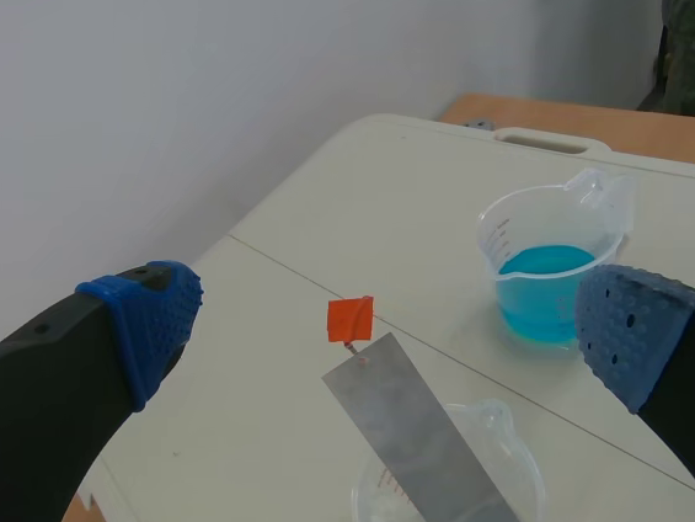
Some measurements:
Find the distance between the spot at pixel (420, 446) and the spot at pixel (277, 453). In centimetres, please. -> Approx. 15.3 centimetres
How far apart are the spot at pixel (181, 196) and the spot at pixel (579, 0) in real space, point to point, in centimetres? -> Approx. 121.9 centimetres
How far does the spot at pixel (274, 153) sit from the spot at pixel (321, 238), in centimetres? -> Approx. 30.9 centimetres
Can you tell how far the spot at pixel (417, 225) is from the camera, in centimetres? -> Approx. 49.7 centimetres
Tell me how far into the scene the spot at pixel (181, 196) sits, measured from the camera. In centimetres, please. -> Approx. 70.2 centimetres
Depth order question: does the spot at pixel (274, 153) come after the spot at pixel (277, 453) going away from the camera? -> Yes
Is the spot at pixel (321, 238) farther from the camera than the spot at pixel (420, 446)? -> Yes
Estimate the camera's range to the spot at pixel (579, 0). In centimetres, please. -> Approx. 130.7 centimetres
